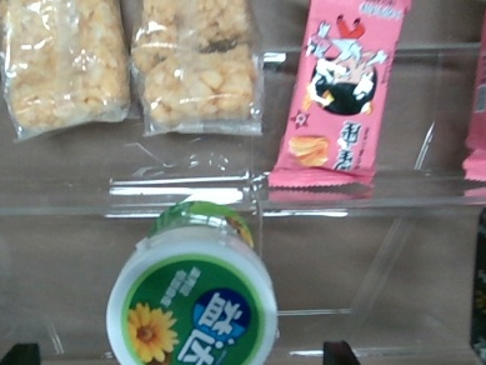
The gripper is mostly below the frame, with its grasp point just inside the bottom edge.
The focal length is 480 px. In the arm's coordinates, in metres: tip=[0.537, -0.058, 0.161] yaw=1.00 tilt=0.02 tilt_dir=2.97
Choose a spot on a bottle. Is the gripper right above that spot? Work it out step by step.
Bottle: at (193, 311)
Going straight down, the gripper lands at: (186, 347)
Offset right in the picture: about 0.002 m
Offset up in the picture: about 0.011 m
Picture right, in the arm's axes = (cos(yaw), sin(yaw)) = (cos(1.00), sin(1.00)) = (0.540, 0.841)
Picture up, in the arm's axes = (-sin(yaw), cos(yaw)) = (-0.841, 0.540)
Move = offset right * picture right + offset up * picture up = 0.002 * (0.540, 0.841) + 0.011 * (-0.841, 0.540) = (-0.008, 0.008) m
New position = tip + move = (0.537, -0.058) + (-0.008, 0.008) = (0.529, -0.050) m
Distance to move = sqrt((-0.008)^2 + 0.008^2) = 0.011 m
Lined up (within 0.02 m)? 0.011 < 0.02, so yes
